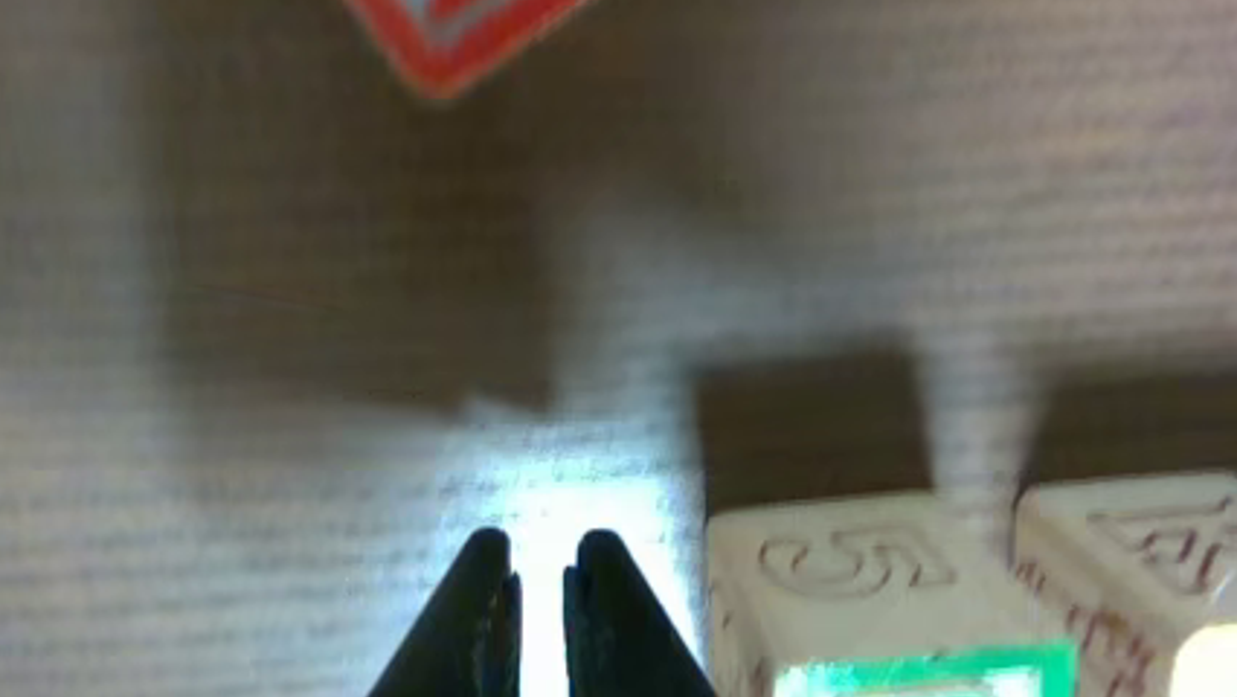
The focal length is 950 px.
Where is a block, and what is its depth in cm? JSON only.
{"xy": [892, 666], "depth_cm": 9.0}
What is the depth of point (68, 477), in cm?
11.2
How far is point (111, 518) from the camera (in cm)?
11.4
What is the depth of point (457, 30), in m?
0.07
